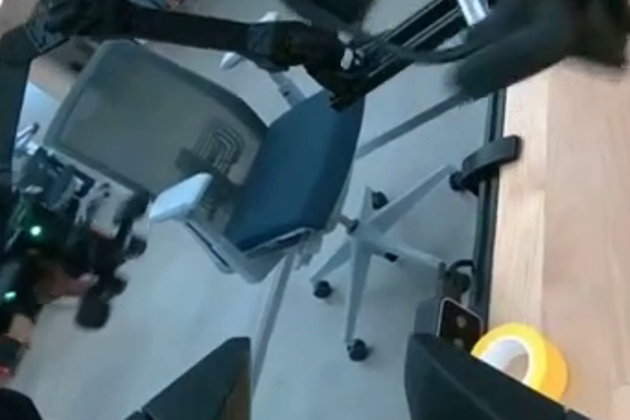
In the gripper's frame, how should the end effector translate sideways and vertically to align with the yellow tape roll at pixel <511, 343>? The gripper should go 15.2 centimetres to the right and 14.0 centimetres down.
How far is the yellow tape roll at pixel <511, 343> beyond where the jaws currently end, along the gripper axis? 25.9 centimetres from the fingertips.
